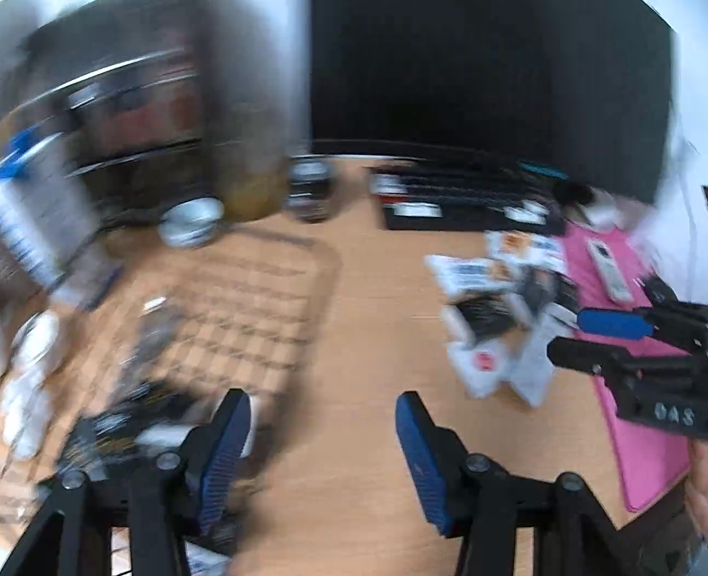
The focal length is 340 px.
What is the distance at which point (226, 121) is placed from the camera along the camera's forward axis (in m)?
0.305

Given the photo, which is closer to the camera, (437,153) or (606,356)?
(606,356)

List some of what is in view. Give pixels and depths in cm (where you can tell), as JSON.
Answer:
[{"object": "desk", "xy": [357, 331], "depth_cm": 32.0}, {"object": "pink mat", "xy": [647, 435]}, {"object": "wire basket", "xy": [237, 303]}]

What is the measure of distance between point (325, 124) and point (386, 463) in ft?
0.974

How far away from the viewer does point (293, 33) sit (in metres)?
0.227

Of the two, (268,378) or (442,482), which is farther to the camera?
(268,378)

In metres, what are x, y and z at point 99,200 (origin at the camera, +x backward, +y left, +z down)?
(-0.331, 0.321, -0.120)

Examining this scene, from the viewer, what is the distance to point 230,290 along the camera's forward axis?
13.12 inches

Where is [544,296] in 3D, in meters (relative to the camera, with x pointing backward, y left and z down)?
(-0.341, -0.218, 0.006)

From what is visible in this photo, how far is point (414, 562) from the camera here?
0.195m

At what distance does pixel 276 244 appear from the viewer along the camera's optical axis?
379 millimetres

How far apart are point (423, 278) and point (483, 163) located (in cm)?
14.2

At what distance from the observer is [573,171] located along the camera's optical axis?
0.326 meters

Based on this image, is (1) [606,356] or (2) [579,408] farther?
(2) [579,408]

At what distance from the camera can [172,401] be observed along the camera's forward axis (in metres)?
0.226

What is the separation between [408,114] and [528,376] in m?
0.271

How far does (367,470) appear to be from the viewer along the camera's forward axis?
0.241 m

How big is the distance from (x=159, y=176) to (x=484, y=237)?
416mm
